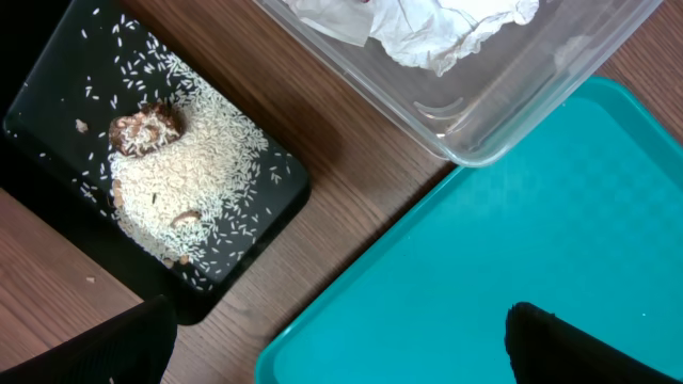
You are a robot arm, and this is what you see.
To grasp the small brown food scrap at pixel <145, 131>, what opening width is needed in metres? approximately 0.032 m
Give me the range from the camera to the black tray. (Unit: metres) approximately 0.302 m
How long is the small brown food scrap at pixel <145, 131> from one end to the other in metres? approximately 0.062 m
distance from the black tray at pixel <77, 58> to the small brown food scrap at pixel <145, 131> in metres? approximately 0.101 m
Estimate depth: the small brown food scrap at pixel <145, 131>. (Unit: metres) approximately 0.283 m
